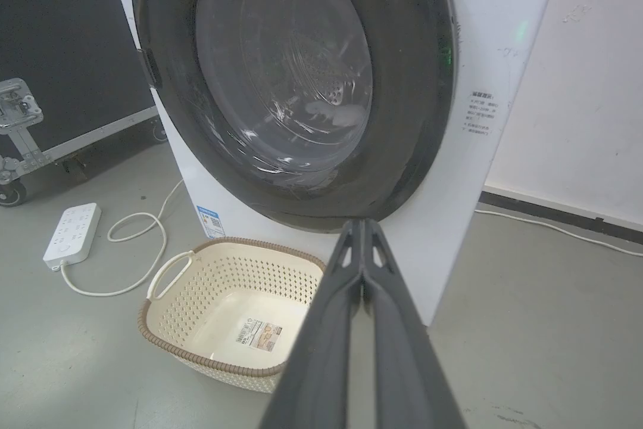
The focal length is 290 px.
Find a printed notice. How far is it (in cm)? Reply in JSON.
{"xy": [259, 332], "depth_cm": 60.9}
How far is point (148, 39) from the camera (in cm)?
43.6
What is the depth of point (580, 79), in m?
0.694
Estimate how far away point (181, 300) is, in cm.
56.7
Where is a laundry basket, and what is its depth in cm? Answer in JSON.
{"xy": [222, 319], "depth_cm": 63.2}
